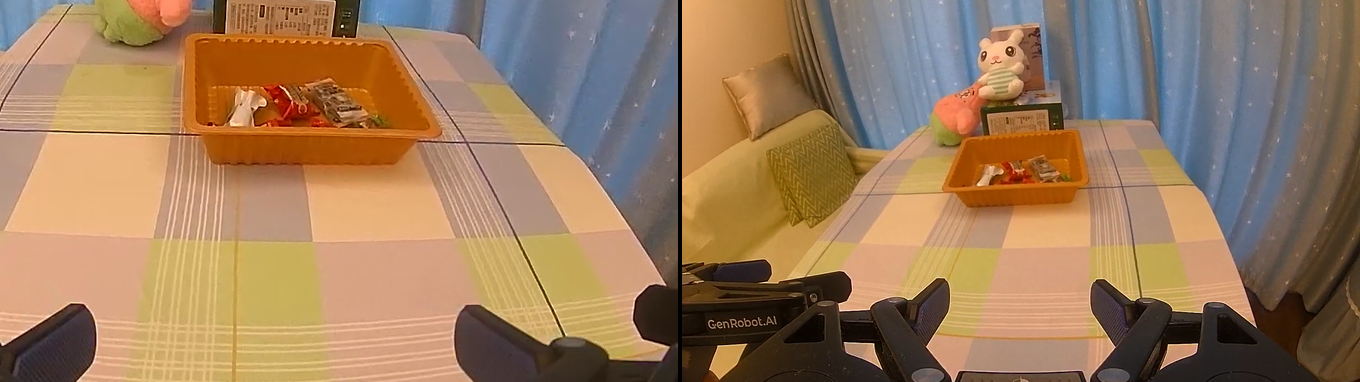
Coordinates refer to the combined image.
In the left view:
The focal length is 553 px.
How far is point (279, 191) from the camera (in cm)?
56.9
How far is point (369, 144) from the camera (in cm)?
58.6
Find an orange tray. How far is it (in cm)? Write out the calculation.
Location: (311, 144)
Edge pixels: (183, 99), (427, 101)
Size in pixels = √((427 − 183)² + (101 − 99)²) = 244 px
Physical size ≈ 27.6 cm
Depth = focal length × physical size ÷ size in pixels = 553 × 27.6 ÷ 244 = 62.6 cm
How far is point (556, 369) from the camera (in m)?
0.083
